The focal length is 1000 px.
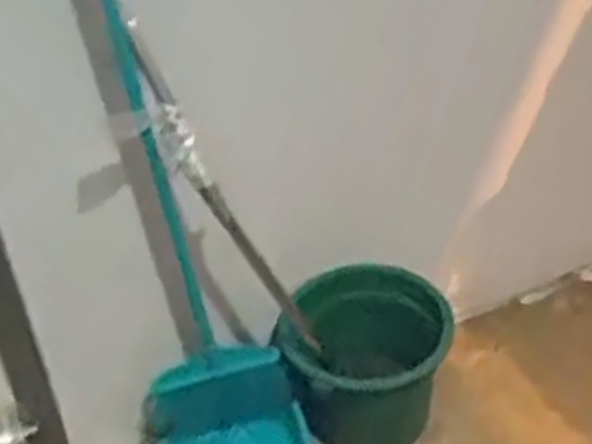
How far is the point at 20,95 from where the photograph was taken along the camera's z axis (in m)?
1.362

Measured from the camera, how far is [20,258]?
4.989ft

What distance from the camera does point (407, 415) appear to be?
1.682m

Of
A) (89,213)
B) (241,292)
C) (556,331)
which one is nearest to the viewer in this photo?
(89,213)

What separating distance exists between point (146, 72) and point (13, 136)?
24.6cm

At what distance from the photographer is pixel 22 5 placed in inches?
50.53

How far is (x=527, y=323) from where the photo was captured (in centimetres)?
194.2

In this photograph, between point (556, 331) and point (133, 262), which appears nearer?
point (133, 262)

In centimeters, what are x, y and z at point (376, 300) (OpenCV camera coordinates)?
(13.4, 13.1, 165.9)

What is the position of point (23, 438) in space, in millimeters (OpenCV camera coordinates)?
(-199, 159, 761)

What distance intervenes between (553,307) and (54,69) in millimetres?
1092

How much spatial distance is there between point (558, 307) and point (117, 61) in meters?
1.062

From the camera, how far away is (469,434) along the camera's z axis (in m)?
1.685

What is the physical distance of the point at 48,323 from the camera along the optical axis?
1.583 metres

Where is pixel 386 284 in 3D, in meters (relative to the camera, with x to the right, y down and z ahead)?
(0.149, 0.103, 1.650)

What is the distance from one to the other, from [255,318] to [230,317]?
0.040 meters

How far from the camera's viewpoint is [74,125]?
137.9 centimetres

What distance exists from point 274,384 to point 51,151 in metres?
0.538

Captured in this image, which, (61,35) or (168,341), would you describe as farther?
(168,341)

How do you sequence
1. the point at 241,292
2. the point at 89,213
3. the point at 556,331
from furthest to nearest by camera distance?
the point at 556,331 > the point at 241,292 > the point at 89,213

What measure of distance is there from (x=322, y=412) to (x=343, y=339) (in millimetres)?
127

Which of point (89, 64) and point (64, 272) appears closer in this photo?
point (89, 64)

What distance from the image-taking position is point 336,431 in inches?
66.99
